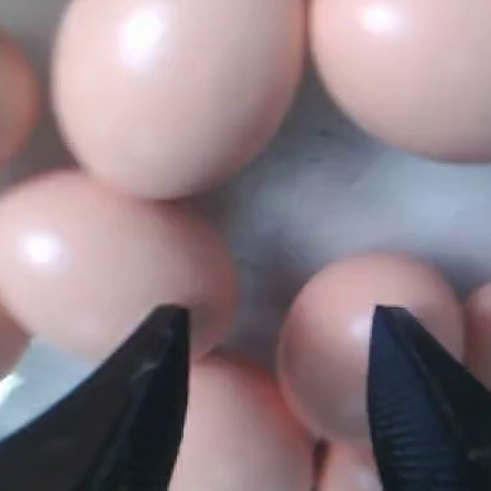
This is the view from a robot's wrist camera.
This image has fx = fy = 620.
**Question:** Report the depth value at the brown egg at (452,44). (in cm)
**Answer:** 10.0 cm.

**Question:** Horizontally speaking, is the brown egg at (452,44) right of the tool tip? Write 1 for yes and 0 for no.
**Answer:** 1

**Question:** Tool frame: the brown egg at (452,44)'s up/down offset from the tool axis in cm?
**Answer:** 5.8 cm up.

